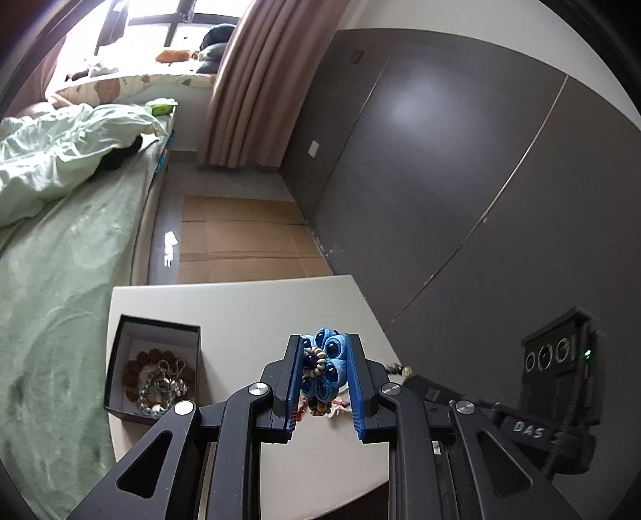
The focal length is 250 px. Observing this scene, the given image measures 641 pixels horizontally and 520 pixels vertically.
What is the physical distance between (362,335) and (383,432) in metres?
0.334

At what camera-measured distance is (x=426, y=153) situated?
0.660 m

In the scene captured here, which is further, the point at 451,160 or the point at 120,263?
the point at 451,160

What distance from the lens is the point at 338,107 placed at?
3.373ft

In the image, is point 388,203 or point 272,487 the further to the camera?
point 388,203

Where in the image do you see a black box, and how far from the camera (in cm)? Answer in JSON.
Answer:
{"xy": [154, 367], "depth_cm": 22.5}

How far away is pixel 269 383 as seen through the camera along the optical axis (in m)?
0.084

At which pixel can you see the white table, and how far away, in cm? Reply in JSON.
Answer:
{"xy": [248, 304], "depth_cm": 35.7}

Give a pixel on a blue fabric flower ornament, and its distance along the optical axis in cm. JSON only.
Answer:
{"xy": [323, 362], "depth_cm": 11.3}

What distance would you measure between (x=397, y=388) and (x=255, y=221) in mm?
1230

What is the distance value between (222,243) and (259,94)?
92.8cm

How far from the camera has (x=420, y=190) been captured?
27.54 inches

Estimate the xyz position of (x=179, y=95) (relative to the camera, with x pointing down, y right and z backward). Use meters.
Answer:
(-1.092, -0.850, -0.976)

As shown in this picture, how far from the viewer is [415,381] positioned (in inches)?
6.32

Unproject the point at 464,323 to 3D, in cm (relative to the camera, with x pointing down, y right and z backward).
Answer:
(12.4, 39.5, -59.5)

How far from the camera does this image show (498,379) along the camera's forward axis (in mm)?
487

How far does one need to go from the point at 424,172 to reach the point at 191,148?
1439mm

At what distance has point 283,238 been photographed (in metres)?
1.185

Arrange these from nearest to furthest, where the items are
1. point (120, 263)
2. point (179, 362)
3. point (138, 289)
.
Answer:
point (179, 362)
point (138, 289)
point (120, 263)

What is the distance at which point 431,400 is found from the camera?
5.53 inches

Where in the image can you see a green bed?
(59, 261)
